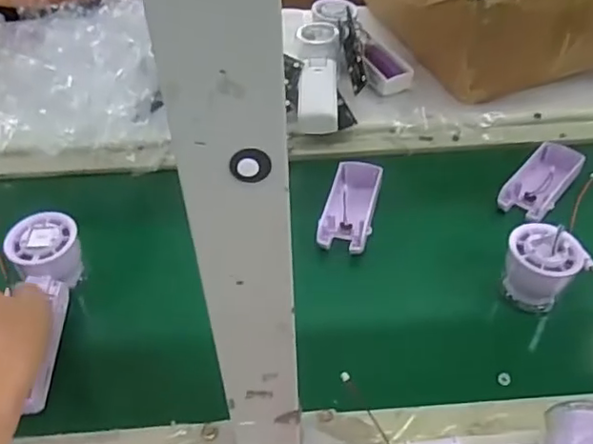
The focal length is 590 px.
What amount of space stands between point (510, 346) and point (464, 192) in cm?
16.1

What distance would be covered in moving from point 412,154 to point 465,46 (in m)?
0.138

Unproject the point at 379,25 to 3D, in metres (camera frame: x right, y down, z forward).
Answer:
(0.119, -0.280, 0.845)

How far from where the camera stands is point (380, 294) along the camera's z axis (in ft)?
1.852

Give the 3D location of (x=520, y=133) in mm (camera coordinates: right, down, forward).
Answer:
(254, -100, 676)

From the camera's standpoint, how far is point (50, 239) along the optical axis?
19.75 inches

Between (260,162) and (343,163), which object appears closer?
(260,162)

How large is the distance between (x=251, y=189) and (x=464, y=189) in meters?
0.437

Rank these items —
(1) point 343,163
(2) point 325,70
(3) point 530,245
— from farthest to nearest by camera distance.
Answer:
1. (2) point 325,70
2. (1) point 343,163
3. (3) point 530,245

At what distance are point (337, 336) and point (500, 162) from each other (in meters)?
0.270

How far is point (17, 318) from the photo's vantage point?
38.2 centimetres

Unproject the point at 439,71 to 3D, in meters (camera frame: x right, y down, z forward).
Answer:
(0.173, -0.181, 0.717)

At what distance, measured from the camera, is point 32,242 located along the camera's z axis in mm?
501

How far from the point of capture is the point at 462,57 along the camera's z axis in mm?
680

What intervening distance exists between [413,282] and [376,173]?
118mm

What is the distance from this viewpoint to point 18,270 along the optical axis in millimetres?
496

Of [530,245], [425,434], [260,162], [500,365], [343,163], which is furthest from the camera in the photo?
[343,163]

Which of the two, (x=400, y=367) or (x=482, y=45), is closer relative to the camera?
(x=400, y=367)

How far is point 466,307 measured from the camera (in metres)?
0.561

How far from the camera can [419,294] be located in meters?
0.564

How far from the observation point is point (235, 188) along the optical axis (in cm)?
22.4

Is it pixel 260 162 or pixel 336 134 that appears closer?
pixel 260 162

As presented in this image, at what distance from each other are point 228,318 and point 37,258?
0.278 meters
